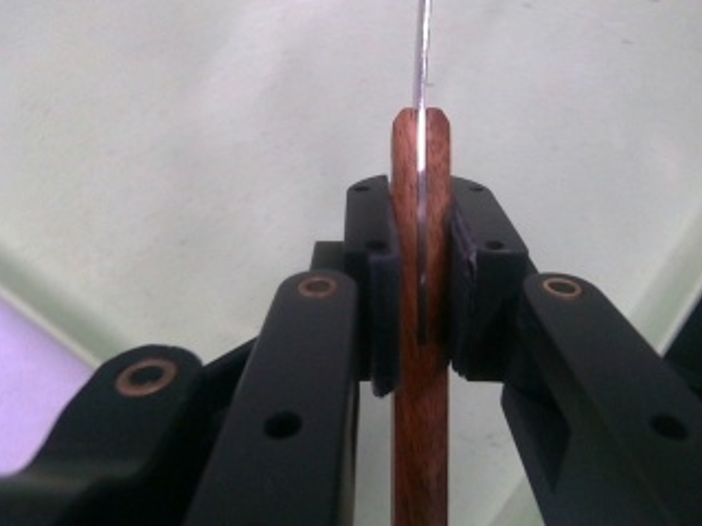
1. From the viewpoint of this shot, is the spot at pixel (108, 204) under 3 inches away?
no
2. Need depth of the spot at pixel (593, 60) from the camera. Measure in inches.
The spot at pixel (593, 60) sits about 6.8 inches away.
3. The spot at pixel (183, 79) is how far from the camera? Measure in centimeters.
Close to 15.0 centimeters.
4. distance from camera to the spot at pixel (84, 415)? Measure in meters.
That's 0.059 meters.
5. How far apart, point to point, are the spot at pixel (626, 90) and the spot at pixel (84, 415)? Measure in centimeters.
I get 19.6 centimeters.
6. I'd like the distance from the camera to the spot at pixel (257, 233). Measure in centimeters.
That's 14.9 centimeters.
